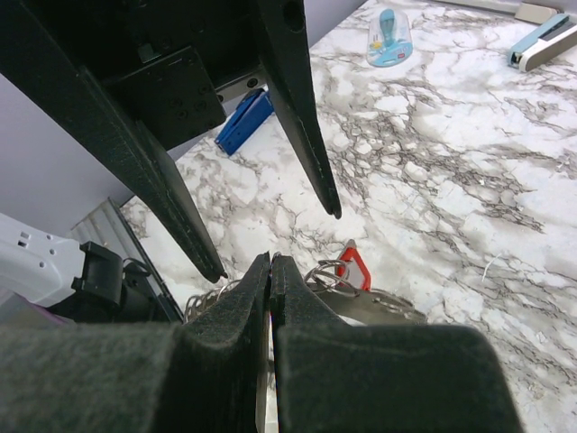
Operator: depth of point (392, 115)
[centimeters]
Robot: 55.7cm
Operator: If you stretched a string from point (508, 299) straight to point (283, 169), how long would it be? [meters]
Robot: 0.357m
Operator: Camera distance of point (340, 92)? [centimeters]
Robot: 63.0cm
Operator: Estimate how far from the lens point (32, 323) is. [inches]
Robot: 22.6in
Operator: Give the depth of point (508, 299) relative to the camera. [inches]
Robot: 14.4in
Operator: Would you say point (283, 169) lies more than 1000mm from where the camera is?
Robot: nope
